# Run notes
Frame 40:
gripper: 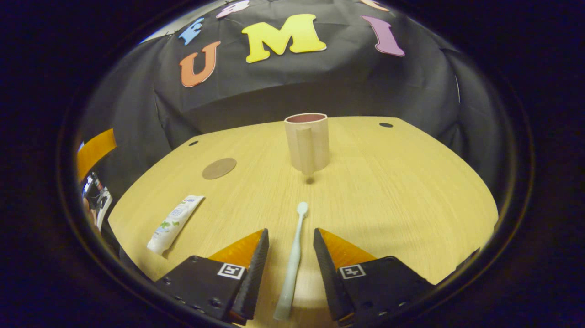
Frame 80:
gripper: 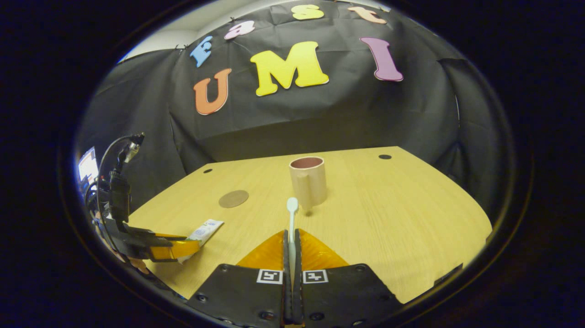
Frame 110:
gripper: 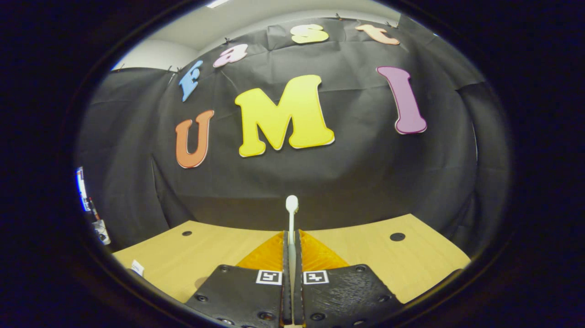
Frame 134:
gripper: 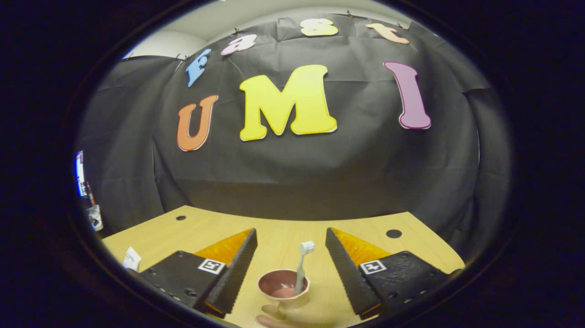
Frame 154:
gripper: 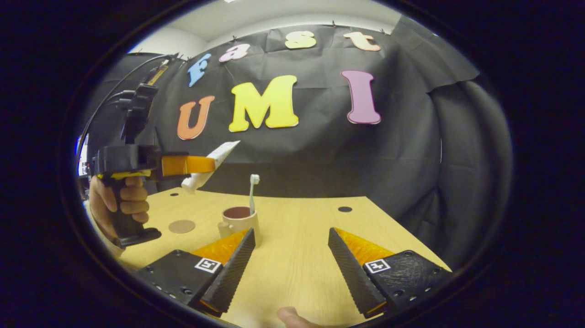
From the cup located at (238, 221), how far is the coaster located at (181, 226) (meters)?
0.268
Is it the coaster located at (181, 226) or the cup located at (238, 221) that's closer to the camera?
cup
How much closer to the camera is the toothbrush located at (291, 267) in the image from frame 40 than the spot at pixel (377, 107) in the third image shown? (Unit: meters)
0.270
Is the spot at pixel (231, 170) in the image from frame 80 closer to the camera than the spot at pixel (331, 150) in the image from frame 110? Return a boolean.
false
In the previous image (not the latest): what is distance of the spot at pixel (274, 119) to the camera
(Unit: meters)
0.488
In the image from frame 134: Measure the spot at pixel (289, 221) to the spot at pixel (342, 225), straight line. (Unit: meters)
0.203
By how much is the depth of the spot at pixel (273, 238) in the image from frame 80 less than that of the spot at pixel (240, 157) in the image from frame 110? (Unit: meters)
0.412
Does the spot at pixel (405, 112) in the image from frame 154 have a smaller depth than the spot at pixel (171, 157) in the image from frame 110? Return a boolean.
true
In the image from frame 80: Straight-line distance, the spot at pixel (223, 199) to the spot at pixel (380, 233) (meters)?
0.412
